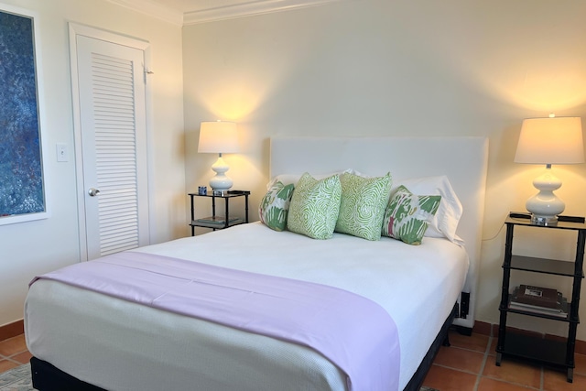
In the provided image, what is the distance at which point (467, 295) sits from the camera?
278 cm

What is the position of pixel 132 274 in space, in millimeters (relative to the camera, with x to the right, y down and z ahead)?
(-692, 339, 1804)

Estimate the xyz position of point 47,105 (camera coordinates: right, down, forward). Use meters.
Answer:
(-1.64, -0.60, 2.80)

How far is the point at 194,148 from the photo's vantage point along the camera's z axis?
156 inches

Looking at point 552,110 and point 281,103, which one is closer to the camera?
point 552,110

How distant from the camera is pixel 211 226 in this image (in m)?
3.48

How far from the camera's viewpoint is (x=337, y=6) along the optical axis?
10.3ft

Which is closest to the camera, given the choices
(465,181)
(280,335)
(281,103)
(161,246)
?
(280,335)

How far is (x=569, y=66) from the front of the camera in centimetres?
248

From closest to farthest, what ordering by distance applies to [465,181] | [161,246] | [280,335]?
[280,335] → [161,246] → [465,181]

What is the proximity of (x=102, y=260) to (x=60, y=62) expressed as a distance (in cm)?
164

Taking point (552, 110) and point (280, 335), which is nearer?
point (280, 335)

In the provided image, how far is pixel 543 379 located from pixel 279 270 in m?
1.63

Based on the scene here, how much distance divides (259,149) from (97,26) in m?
1.53

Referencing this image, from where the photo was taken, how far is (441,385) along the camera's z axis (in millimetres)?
2250

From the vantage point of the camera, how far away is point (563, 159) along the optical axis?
225cm

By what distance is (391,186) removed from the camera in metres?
2.73

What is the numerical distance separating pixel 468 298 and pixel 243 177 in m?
2.05

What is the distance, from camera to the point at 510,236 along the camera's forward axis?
2395mm

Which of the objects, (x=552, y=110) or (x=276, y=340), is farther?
(x=552, y=110)

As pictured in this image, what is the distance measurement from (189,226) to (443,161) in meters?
2.43

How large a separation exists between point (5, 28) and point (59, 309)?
1874 millimetres

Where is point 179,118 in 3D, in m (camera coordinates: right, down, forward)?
(-1.06, -0.72, 3.90)
